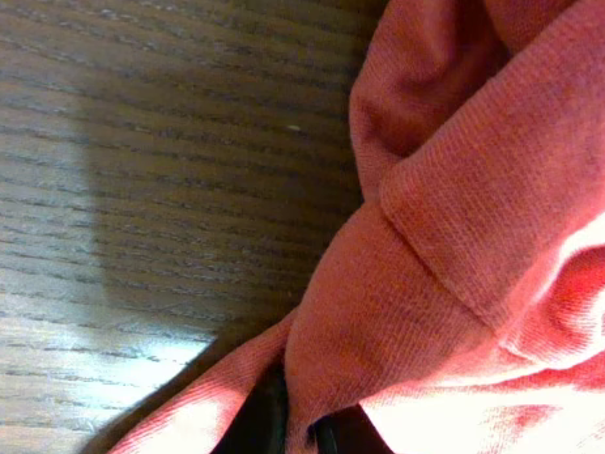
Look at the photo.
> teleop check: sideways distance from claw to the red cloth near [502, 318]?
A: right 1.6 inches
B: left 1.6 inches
A
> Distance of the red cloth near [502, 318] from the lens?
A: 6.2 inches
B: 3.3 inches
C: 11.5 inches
B
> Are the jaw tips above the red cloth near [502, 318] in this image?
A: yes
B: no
B
